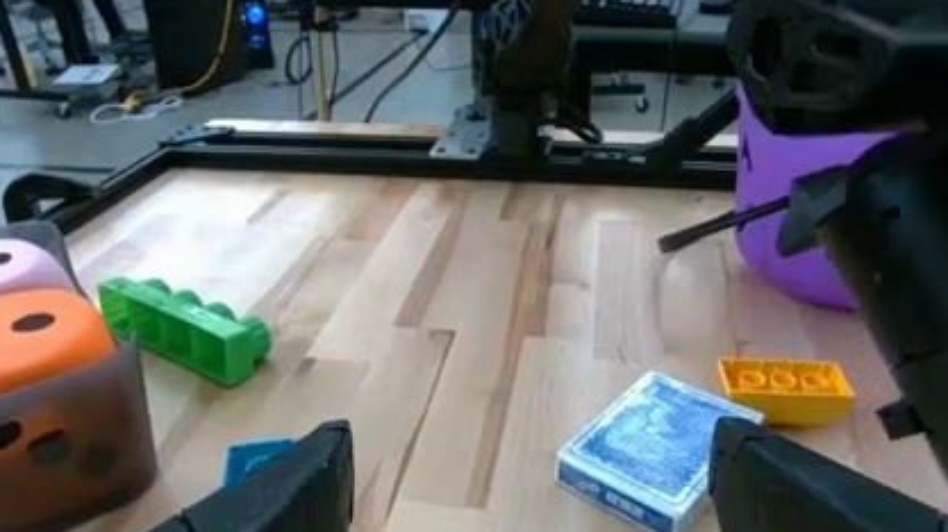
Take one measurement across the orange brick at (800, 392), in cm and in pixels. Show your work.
True size ≈ 6.6 cm
Edge pixels: (721, 392), (853, 392)
Apparent size = 853 - 721 = 132 px
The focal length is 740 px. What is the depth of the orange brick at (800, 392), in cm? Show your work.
Distance from the camera = focal length · true size / apparent size = 740 · 6.6 / 132 = 37.0 cm
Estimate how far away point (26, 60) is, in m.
4.373
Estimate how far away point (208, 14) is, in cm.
436.7
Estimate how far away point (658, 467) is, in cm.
33.9
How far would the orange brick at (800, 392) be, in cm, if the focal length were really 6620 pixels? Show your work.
Distance from the camera = focal length · true size / apparent size = 6620 · 6.6 / 132 = 331.0 cm
